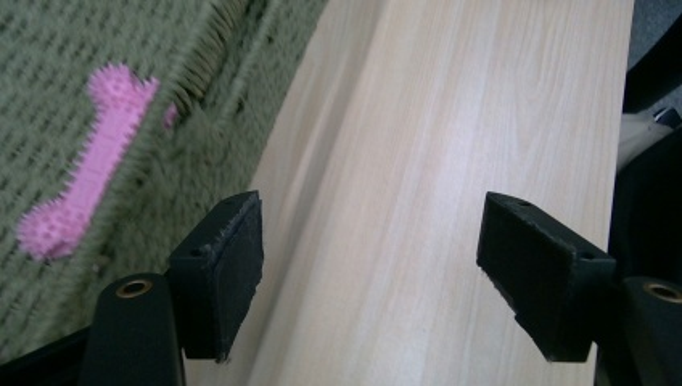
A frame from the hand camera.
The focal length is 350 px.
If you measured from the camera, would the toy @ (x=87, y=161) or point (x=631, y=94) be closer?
the toy @ (x=87, y=161)
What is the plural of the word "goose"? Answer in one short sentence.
The plural of "goose" is "geese".
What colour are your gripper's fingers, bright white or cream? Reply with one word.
Black
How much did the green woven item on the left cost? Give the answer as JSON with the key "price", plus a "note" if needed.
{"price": null, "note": "I can't tell the price from the photo."}
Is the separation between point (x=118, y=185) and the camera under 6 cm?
no
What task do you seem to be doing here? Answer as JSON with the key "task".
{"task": "Probably handling the spiky pink bone-shaped toy, either picking it up or having just put it down"}
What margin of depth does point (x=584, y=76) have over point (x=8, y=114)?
approx. 4.4 cm
